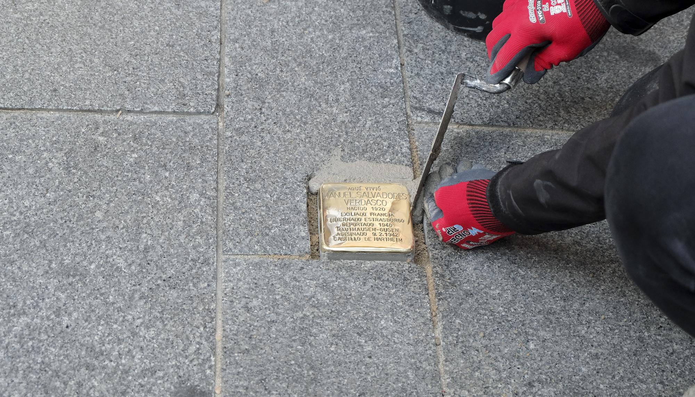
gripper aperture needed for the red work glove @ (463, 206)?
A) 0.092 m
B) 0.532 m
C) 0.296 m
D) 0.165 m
A
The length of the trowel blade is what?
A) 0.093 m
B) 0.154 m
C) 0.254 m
B
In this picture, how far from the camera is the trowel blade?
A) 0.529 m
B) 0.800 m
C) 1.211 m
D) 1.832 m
B
